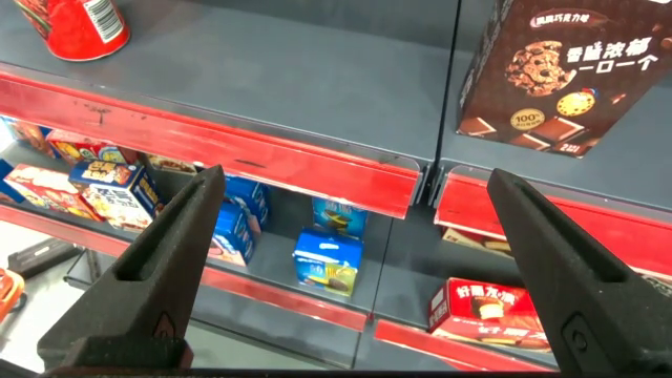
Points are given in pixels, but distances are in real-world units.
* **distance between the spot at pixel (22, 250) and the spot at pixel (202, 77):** 121 centimeters
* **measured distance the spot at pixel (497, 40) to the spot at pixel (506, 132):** 7 centimeters
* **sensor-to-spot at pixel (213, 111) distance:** 25 centimeters
